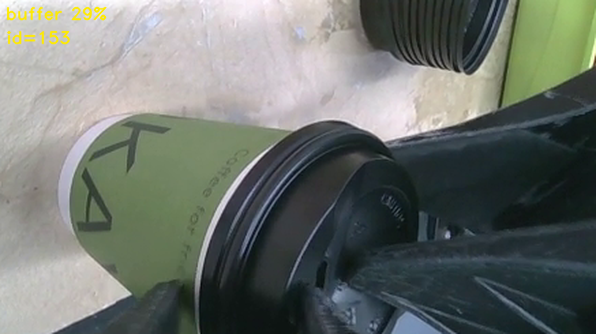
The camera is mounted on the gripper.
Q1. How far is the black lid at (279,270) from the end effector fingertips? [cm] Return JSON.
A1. {"estimate_cm": 2.2}

